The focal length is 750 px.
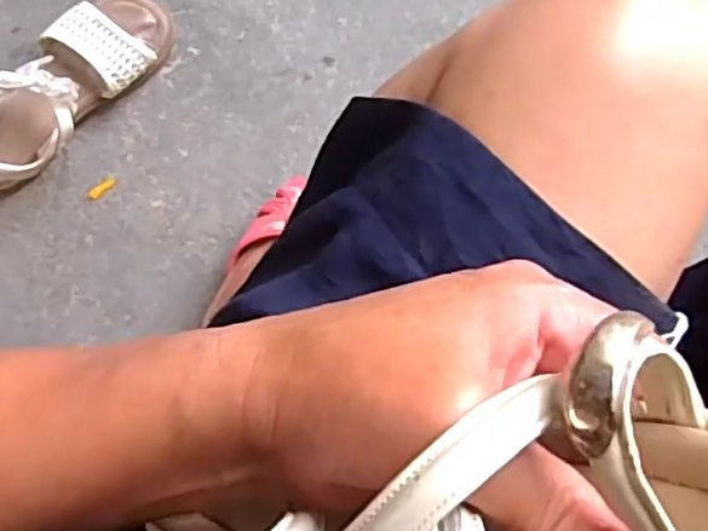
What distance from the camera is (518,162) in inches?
11.02

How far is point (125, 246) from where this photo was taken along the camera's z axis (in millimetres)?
668

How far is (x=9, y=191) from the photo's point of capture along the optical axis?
669 millimetres

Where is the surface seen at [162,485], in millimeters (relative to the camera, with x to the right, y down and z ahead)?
(-52, 58, 209)

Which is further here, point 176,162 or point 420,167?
point 176,162

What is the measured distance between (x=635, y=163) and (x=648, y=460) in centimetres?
13.2

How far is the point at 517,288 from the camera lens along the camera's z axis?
0.627 ft

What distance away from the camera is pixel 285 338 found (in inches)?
7.49

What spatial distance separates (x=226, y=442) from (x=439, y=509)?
62 mm

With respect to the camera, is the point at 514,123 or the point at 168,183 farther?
the point at 168,183

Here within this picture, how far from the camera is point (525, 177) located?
27.9 cm

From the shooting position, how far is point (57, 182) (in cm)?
67.8

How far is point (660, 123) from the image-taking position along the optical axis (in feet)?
0.91

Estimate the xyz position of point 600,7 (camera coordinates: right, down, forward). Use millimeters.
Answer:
(92, -97, 278)

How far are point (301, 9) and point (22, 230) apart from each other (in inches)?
13.45

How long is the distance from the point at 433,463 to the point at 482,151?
152mm

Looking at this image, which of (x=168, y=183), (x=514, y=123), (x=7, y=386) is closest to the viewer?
(x=7, y=386)

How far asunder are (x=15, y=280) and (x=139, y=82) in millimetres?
216

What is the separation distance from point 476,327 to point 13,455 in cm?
12.9

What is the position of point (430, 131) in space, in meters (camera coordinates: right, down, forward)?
(0.030, -0.055, 0.301)

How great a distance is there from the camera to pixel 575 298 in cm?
19.4

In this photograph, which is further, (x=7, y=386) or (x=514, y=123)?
(x=514, y=123)

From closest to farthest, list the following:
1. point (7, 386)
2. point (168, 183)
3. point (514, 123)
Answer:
point (7, 386), point (514, 123), point (168, 183)
